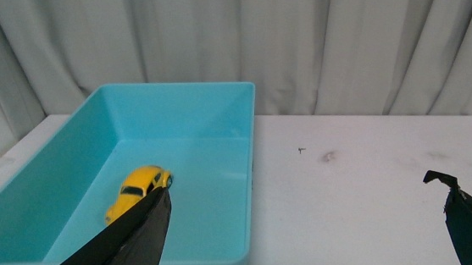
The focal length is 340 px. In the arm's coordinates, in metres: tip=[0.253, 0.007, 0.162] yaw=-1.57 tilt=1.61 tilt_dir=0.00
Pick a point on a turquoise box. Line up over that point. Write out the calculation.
Turquoise box: pixel (230, 165)
Spot straight below the gripper: below the picture
Offset right in the picture ≈ -0.063 m
Offset up in the picture ≈ 0.338 m
Picture right, in the arm's axes = (cos(yaw), sin(yaw)) = (cos(-1.57), sin(-1.57)) = (0.001, -1.000)
Picture up, in the arm's axes = (-sin(yaw), cos(yaw)) = (1.000, 0.001)
Move = offset right × picture right + offset up × picture up = -0.063 × (0.001, -1.000) + 0.338 × (1.000, 0.001) = (0.338, 0.063) m
Target = tip + move = (0.253, 0.007) + (0.338, 0.063) = (0.591, 0.070) m
Length of the move = √(0.338² + 0.063²) = 0.344 m
Already lined up (within 0.02 m)? 0.344 ≥ 0.02, so no
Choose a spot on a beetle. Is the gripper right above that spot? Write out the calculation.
Beetle: pixel (136, 190)
Spot straight below the gripper: below the picture
Offset right in the picture ≈ -0.157 m
Offset up in the picture ≈ 0.225 m
Picture right, in the arm's axes = (cos(yaw), sin(yaw)) = (cos(-1.57), sin(-1.57)) = (0.001, -1.000)
Picture up, in the arm's axes = (-sin(yaw), cos(yaw)) = (1.000, 0.001)
Move = offset right × picture right + offset up × picture up = -0.157 × (0.001, -1.000) + 0.225 × (1.000, 0.001) = (0.225, 0.157) m
Target = tip + move = (0.253, 0.007) + (0.225, 0.157) = (0.478, 0.164) m
Length of the move = √(0.225² + 0.157²) = 0.274 m
Lined up (within 0.02 m)? 0.274 ≥ 0.02, so no
